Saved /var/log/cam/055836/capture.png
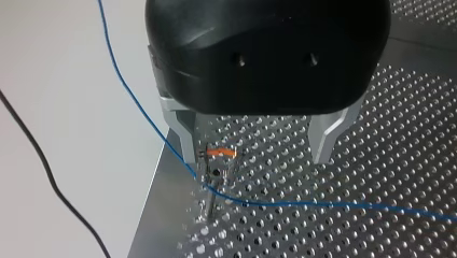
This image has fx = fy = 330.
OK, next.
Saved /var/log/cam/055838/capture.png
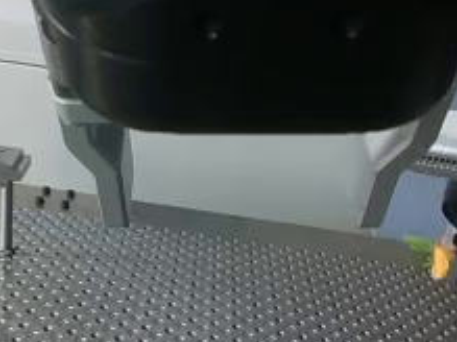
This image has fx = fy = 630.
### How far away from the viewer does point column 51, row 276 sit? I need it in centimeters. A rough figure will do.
Approximately 59 cm

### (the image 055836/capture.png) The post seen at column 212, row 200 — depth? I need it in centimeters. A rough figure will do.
Approximately 32 cm

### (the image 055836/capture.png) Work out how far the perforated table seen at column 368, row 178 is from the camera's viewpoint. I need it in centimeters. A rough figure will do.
Approximately 42 cm

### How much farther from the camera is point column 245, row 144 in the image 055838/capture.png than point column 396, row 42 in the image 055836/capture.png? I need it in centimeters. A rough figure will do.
70 cm

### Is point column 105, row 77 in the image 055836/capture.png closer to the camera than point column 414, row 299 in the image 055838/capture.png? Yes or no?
Yes

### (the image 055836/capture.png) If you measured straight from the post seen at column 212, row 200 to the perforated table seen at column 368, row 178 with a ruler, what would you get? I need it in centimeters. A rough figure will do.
Approximately 22 cm

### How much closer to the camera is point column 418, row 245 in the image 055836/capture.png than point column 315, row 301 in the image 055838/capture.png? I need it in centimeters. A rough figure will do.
25 cm

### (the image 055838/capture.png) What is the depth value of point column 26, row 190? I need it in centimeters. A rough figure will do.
Approximately 74 cm

